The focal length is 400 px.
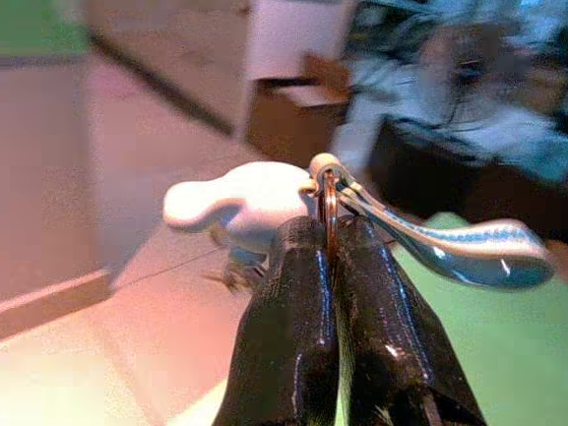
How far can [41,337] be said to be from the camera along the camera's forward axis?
2.931 feet

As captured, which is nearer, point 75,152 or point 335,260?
point 335,260

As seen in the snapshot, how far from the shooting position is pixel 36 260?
2.800 ft

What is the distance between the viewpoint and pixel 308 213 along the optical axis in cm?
10.7

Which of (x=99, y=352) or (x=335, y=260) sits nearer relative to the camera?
(x=335, y=260)

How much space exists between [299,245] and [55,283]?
3.241 feet

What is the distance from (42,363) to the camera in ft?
2.787

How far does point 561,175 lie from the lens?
33.81 inches

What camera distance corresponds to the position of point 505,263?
0.083 m

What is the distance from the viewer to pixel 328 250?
82 millimetres

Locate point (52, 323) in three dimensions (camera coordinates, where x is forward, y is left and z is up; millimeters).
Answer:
(925, 531, -253)

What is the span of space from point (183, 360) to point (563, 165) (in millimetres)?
980

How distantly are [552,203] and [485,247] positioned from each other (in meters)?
0.901

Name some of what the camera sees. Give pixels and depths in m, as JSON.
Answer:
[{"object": "pale blue key tag", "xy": [462, 245], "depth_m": 0.087}, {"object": "white charm", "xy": [236, 203], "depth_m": 0.110}]

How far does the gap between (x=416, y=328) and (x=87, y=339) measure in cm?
99.6

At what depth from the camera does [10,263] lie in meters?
0.824

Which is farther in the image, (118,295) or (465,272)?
(118,295)

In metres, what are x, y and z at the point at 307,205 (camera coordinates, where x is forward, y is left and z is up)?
(0.107, -0.006, 0.002)
